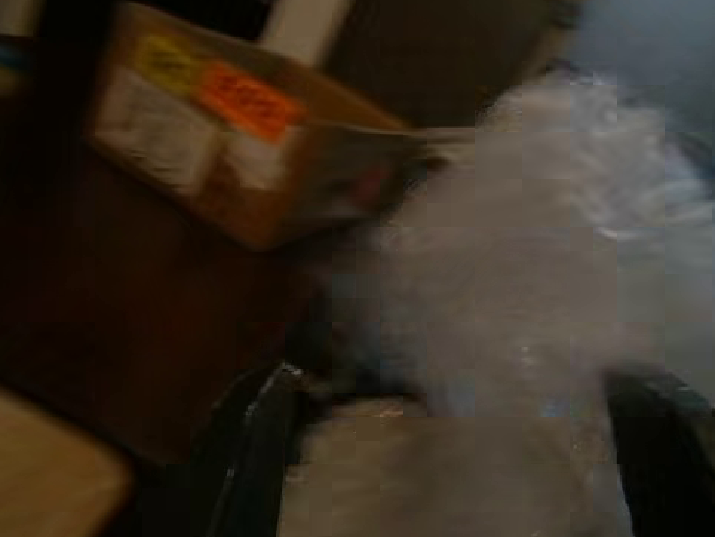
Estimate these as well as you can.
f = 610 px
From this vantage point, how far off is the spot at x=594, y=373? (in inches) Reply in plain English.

The depth of the spot at x=594, y=373 is 4.4 in.

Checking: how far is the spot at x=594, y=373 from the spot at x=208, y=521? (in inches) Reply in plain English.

A string stretched from the spot at x=594, y=373 to the spot at x=208, y=521 would measure 3.0 in.

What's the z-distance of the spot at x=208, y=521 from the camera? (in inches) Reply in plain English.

The image puts the spot at x=208, y=521 at a depth of 2.7 in.

